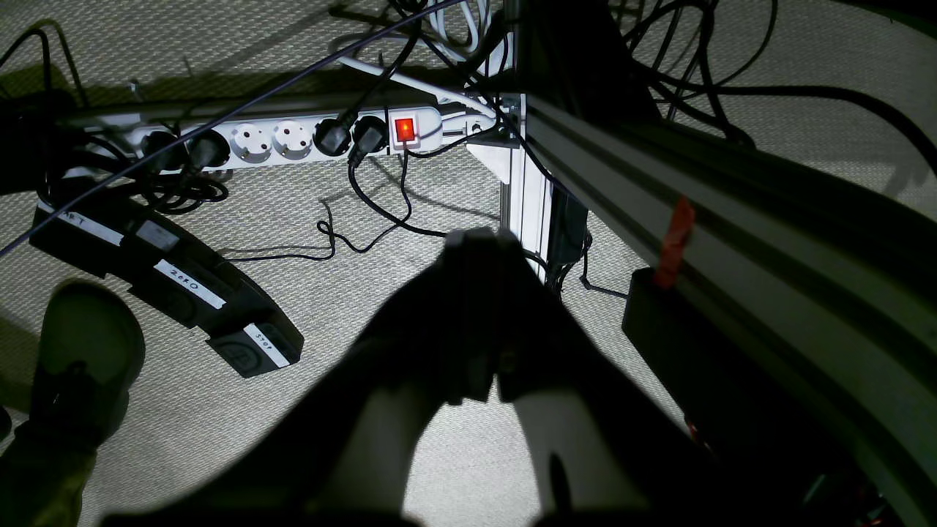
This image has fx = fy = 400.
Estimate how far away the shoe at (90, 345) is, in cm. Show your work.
Physical size ≈ 21.4 cm
Edges: (61, 431), (109, 293)
Size in the image = √((109 - 61)² + (431 - 293)²) = 146 px
Distance = focal length · physical size / size in the image = 400 · 21.4 / 146 = 58.6 cm
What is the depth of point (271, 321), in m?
0.619
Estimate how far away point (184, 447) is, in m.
0.780
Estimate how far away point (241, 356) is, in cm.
63.3
